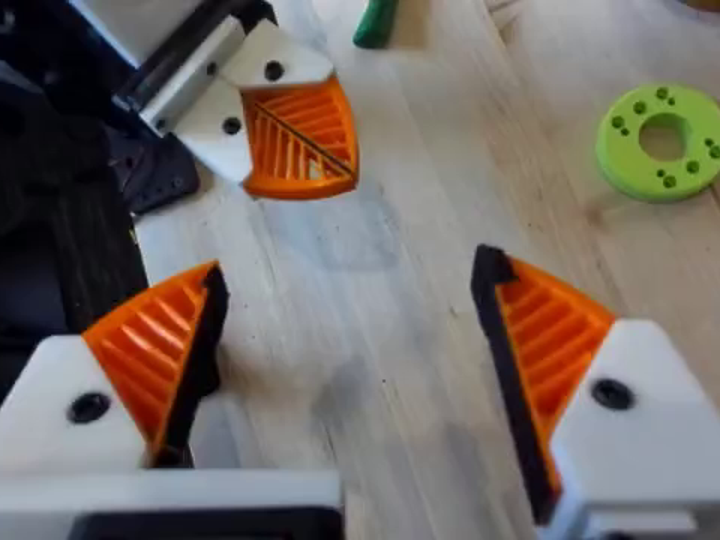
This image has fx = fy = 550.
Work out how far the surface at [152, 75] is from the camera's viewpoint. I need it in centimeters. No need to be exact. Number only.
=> 28
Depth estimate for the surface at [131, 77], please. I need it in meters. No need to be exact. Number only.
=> 0.28
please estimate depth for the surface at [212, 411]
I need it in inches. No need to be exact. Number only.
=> 18
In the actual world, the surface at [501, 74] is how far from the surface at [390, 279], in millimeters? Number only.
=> 203
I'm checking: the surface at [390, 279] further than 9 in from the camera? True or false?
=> True
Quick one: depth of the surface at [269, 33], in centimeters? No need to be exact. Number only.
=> 30
